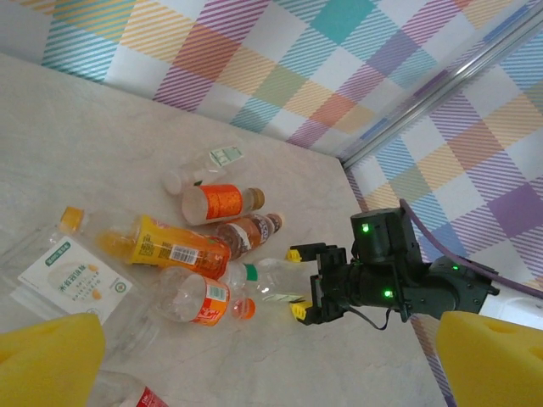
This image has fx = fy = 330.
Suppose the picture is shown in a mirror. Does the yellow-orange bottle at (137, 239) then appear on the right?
yes

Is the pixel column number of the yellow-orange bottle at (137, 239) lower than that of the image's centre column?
yes

